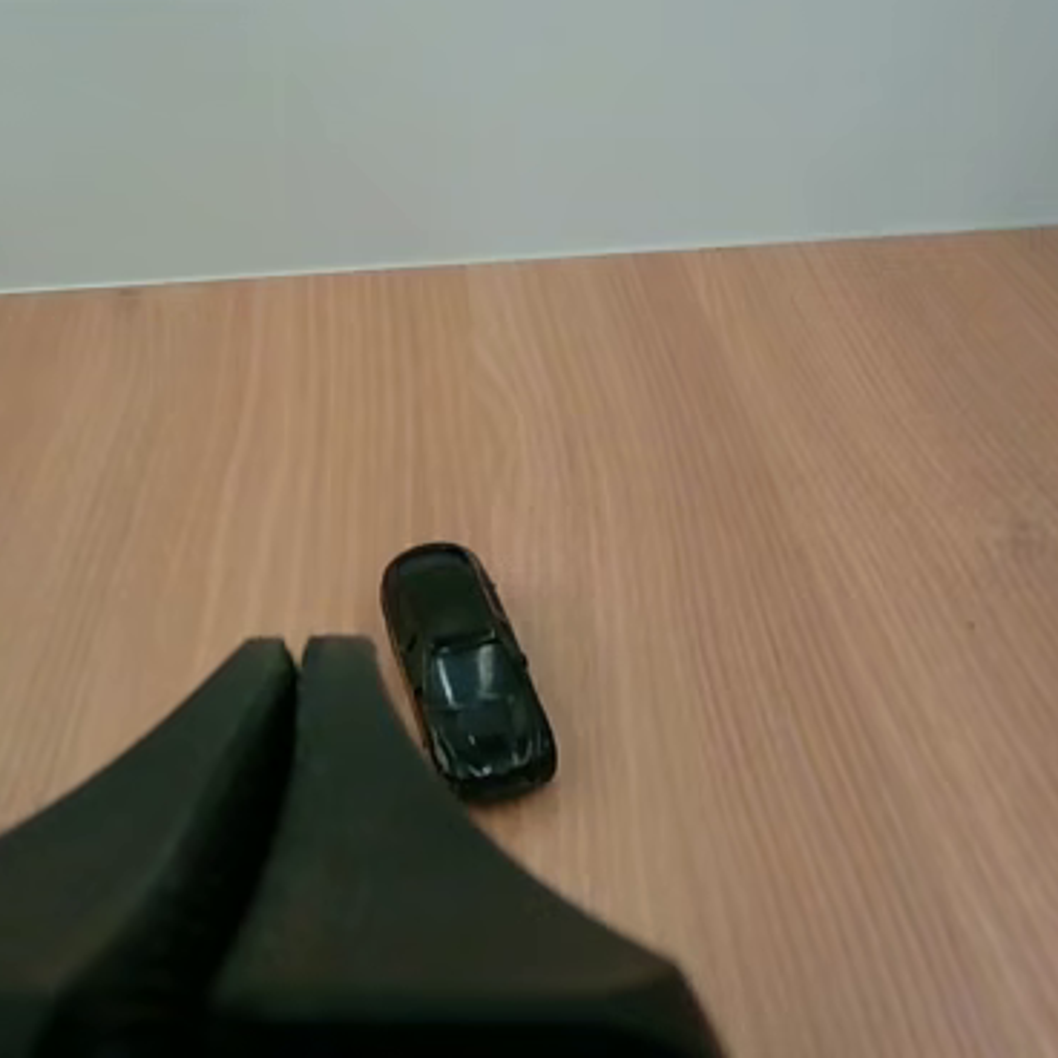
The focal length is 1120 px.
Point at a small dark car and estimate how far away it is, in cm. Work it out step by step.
Location: (484, 720)
Edges: (410, 689), (522, 651)
Size in the image = sqrt((522 - 410)^2 + (689 - 651)^2) = 118 px
Real size ≈ 2.7 cm
Depth = focal length * real size / size in the image = 1120 * 2.7 / 118 = 25.6 cm
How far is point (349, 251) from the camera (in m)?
0.43
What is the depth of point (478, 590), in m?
0.27
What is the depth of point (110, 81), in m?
0.39
